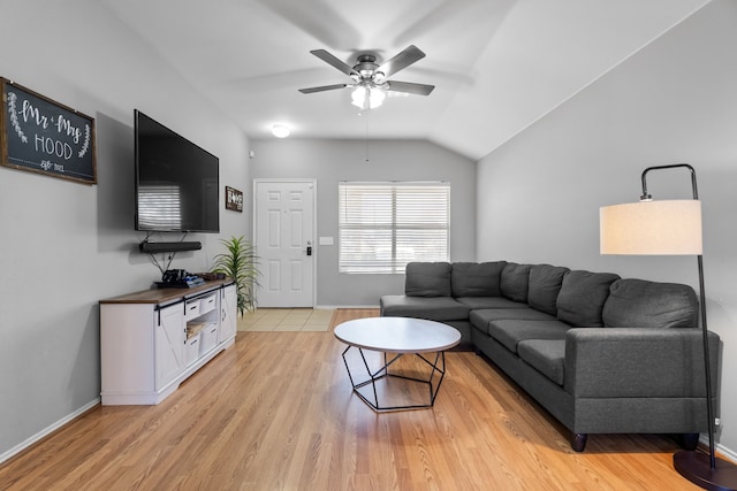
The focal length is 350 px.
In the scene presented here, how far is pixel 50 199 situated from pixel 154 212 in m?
0.70

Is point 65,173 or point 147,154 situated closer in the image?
point 65,173

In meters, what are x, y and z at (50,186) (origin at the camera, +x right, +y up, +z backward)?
(-1.87, 0.34, -2.02)

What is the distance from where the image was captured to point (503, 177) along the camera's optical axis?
4648 mm

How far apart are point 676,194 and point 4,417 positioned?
3.95 meters

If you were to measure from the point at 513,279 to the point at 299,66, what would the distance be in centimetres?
307

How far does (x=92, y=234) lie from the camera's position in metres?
2.34

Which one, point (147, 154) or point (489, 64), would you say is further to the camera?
point (489, 64)

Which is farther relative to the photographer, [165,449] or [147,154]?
[147,154]

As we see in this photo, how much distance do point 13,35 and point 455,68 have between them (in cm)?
314

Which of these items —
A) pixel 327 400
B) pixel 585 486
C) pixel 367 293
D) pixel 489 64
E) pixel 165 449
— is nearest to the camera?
pixel 585 486

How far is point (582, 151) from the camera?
3.04 meters

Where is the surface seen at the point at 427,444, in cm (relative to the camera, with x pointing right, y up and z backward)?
(33, -110, -191)

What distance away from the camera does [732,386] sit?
1.78 meters

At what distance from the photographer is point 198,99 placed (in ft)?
12.5

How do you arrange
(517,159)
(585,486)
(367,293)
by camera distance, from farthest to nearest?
(367,293) → (517,159) → (585,486)

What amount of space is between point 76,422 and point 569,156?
4294mm

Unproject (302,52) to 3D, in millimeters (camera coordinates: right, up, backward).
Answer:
(-580, 1695, -3023)

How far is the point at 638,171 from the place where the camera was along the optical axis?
2.43 meters

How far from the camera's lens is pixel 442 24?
2633mm

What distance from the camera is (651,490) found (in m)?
1.56

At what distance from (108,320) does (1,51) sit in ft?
5.25

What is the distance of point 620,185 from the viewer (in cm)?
261
